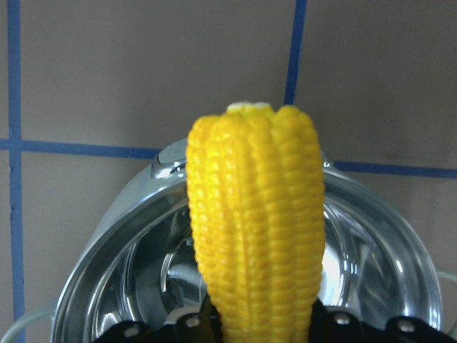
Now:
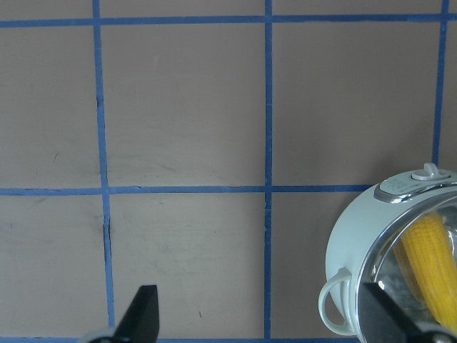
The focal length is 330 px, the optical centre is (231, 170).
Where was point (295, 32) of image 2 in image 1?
out of view
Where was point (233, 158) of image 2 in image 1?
out of view
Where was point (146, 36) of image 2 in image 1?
out of view
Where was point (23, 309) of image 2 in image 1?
out of view
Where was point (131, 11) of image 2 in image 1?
out of view
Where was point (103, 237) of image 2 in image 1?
out of view
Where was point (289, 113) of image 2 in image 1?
[56, 31]
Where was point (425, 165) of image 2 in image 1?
hidden
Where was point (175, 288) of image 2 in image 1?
out of view
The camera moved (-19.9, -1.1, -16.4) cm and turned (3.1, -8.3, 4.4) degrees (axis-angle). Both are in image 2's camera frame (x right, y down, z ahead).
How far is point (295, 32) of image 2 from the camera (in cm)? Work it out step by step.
Same point in image 1: out of view, so can't triangulate
Depth by eye ≈ 46.0 cm
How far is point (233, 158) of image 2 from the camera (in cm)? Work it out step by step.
Same point in image 1: out of view, so can't triangulate
Depth by eye ≈ 48.1 cm
